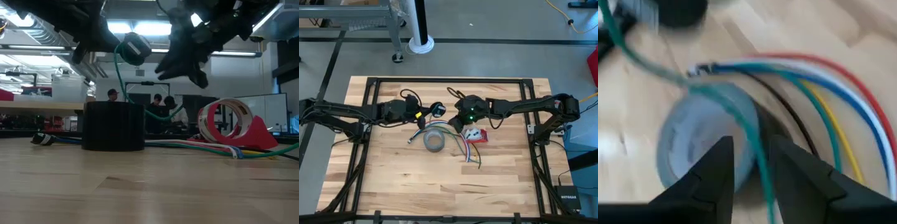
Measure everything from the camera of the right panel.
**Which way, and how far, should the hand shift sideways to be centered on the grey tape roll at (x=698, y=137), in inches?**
left 1.5

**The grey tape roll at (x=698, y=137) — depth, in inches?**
10.7

